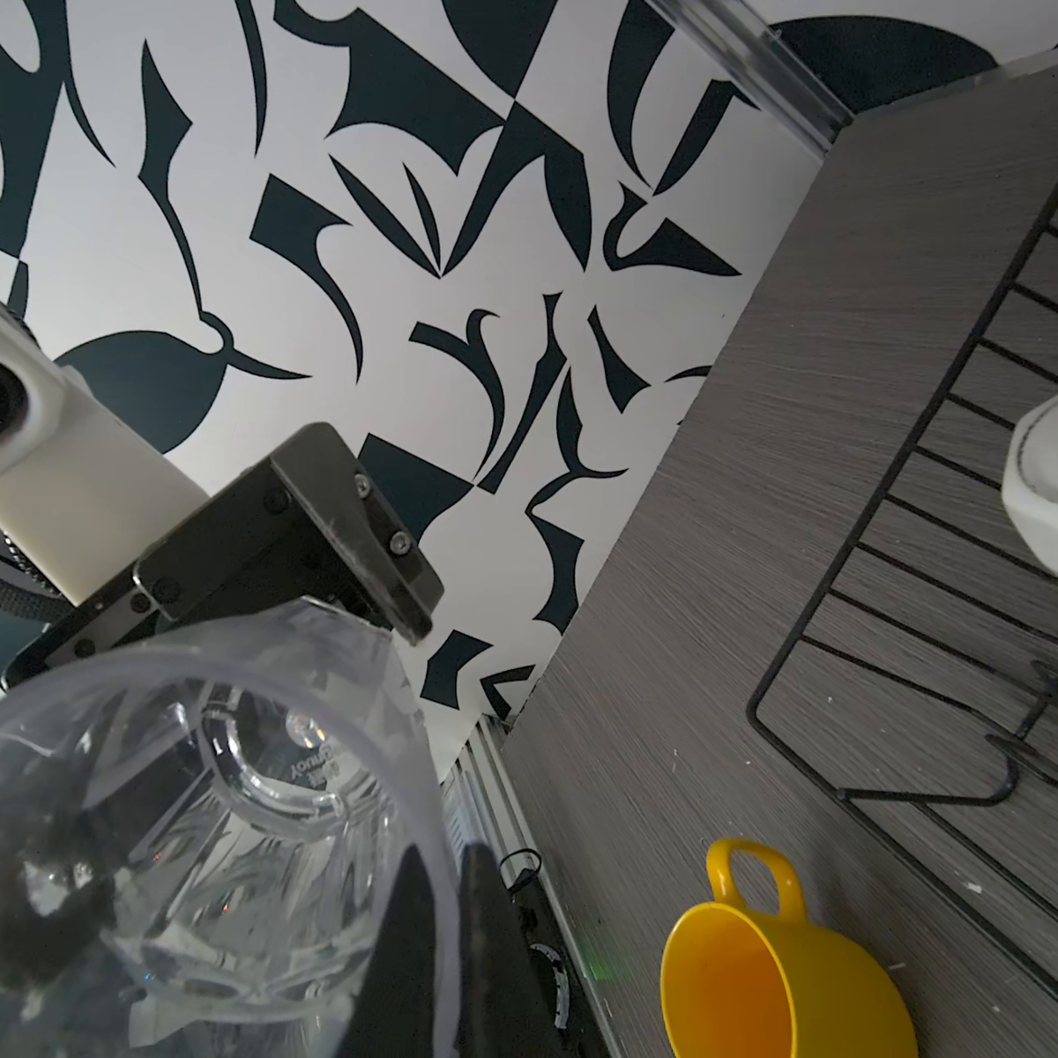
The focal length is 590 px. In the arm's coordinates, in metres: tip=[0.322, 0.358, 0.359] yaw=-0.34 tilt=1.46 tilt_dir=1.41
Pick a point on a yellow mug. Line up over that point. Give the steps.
Yellow mug: pixel (797, 997)
Going straight down, the gripper lands: right of the picture
Offset right in the picture ≈ -0.105 m
Offset up in the picture ≈ 0.042 m
Picture right, in the arm's axes = (cos(yaw), sin(yaw)) = (cos(-0.34), sin(-0.34)) = (0.943, -0.333)
Picture up, in the arm's axes = (-sin(yaw), cos(yaw)) = (0.333, 0.943)
Move = offset right × picture right + offset up × picture up = -0.105 × (0.943, -0.333) + 0.042 × (0.333, 0.943) = (-0.085, 0.075) m
Goal = tip + move = (0.322, 0.358) + (-0.085, 0.075) = (0.237, 0.433) m
Length of the move = √((-0.085)² + 0.075²) = 0.113 m
Lined up before the move (within 0.02 m)? 0.113 ≥ 0.02, so no
